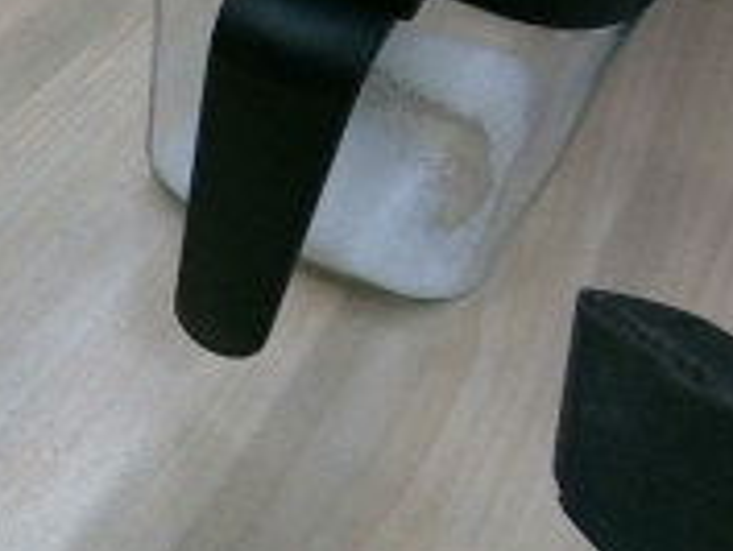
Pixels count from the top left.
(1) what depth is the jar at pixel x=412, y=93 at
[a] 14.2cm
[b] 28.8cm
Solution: [a] 14.2cm
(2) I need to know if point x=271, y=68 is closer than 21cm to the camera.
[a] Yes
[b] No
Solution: [a] Yes
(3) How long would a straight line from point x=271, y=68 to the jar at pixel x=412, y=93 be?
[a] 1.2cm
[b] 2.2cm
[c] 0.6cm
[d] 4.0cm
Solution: [d] 4.0cm
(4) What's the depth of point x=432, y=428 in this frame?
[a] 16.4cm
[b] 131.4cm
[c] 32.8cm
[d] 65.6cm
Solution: [a] 16.4cm
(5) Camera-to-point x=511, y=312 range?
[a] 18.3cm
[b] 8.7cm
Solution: [a] 18.3cm
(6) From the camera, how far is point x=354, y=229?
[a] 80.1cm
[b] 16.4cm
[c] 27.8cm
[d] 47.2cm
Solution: [b] 16.4cm
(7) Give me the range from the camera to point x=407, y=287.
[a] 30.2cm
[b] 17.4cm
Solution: [b] 17.4cm
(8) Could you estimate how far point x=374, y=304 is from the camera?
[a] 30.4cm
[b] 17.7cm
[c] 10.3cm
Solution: [b] 17.7cm
